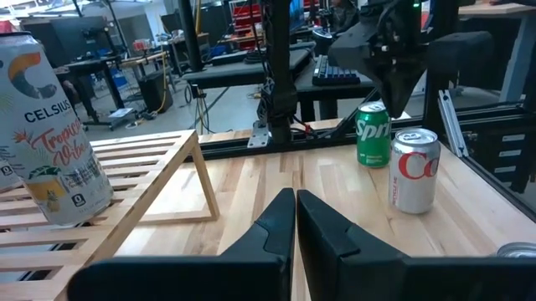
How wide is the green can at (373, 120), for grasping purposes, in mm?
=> 60 mm, roughly.
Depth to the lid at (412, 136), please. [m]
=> It's about 0.392 m away.
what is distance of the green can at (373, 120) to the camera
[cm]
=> The green can at (373, 120) sits about 50.2 cm away.
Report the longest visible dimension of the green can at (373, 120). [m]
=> About 0.127 m.
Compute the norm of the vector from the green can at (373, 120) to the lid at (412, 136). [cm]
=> Approximately 11.8 cm.
